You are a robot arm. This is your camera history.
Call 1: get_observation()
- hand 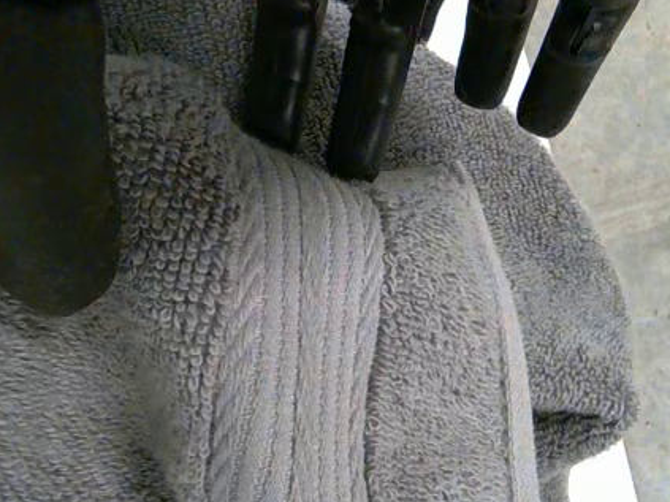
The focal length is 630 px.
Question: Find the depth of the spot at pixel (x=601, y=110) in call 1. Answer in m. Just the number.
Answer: 0.678

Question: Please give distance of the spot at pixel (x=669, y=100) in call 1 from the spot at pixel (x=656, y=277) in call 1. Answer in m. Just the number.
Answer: 0.178

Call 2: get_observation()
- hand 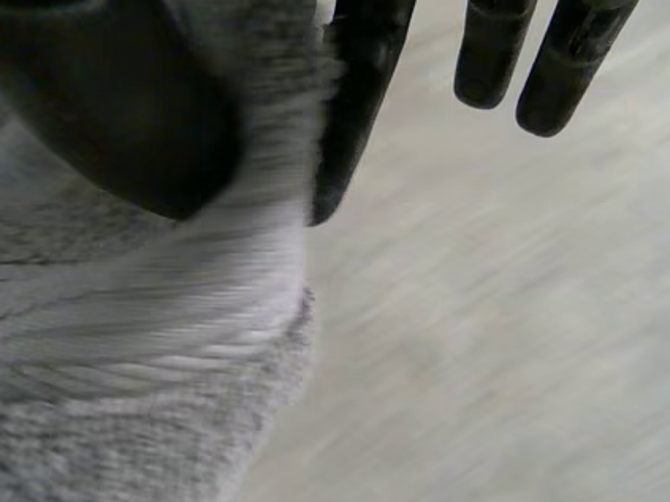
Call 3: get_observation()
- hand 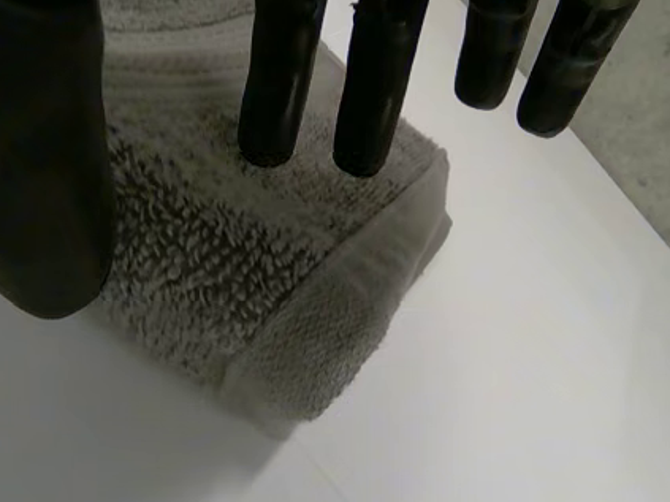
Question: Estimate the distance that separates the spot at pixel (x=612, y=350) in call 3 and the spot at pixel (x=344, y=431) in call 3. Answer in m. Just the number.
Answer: 0.227

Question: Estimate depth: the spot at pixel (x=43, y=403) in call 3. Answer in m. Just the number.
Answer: 0.113

